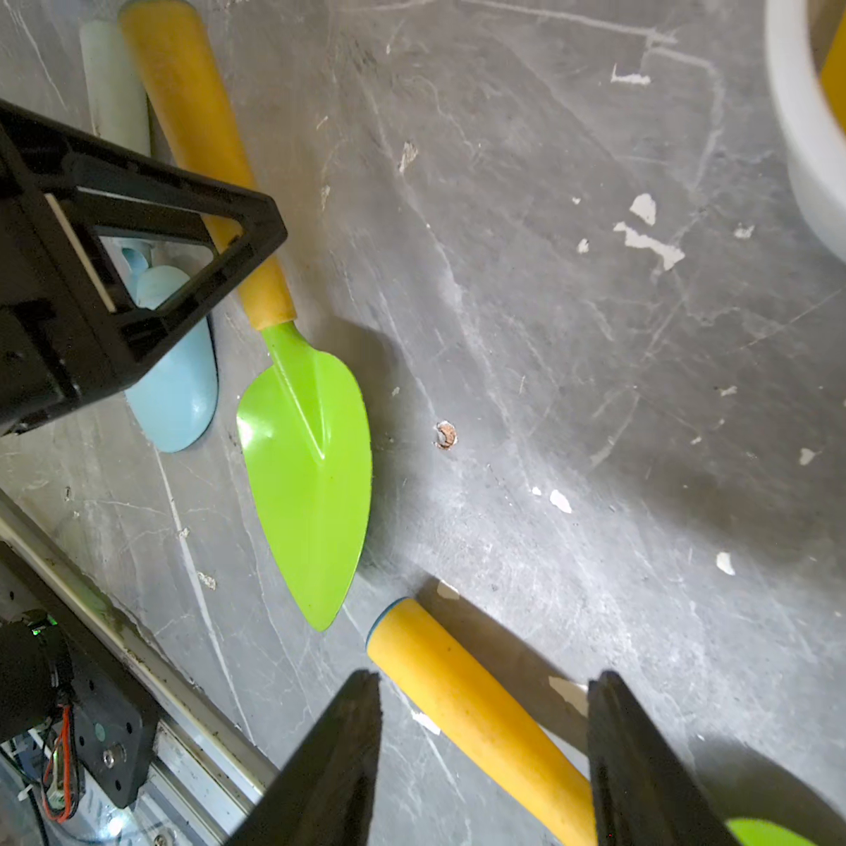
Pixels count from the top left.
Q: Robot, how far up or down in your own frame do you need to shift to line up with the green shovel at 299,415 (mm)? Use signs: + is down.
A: -6
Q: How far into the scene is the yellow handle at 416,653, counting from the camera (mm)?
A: 172
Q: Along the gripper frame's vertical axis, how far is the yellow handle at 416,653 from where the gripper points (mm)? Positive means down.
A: 58
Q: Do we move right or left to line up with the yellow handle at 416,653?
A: left
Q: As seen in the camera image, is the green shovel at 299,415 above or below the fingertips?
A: above
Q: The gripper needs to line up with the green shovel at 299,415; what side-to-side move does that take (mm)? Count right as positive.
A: -71
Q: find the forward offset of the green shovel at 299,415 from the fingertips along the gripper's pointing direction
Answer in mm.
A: 108
